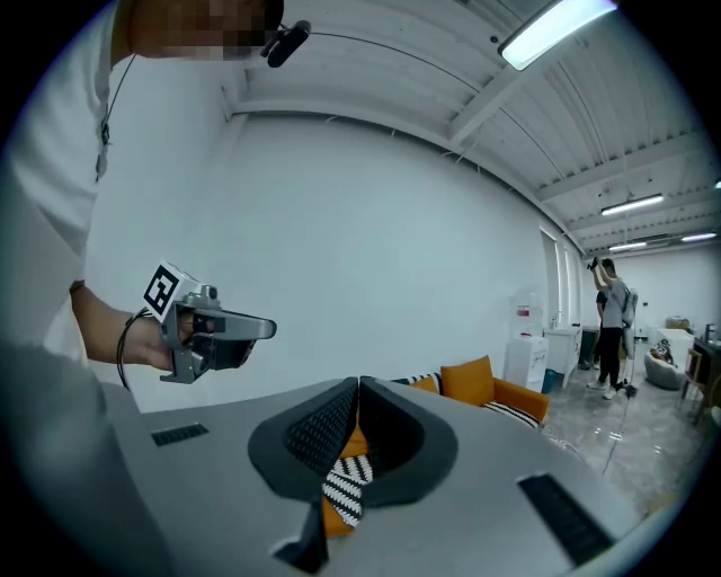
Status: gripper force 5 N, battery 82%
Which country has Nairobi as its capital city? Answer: Nairobi is the capital of Kenya.
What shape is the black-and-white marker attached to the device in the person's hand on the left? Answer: The marker is square.
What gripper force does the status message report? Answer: 5 N
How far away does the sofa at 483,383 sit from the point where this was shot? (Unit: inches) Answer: 43.5 inches.
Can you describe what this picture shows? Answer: A wide-angle view of a white-walled room with a gripper in the foreground, a person on the left holding a similar device, an orange sofa, and people standing in the background.
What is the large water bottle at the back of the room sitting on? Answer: A white water dispenser
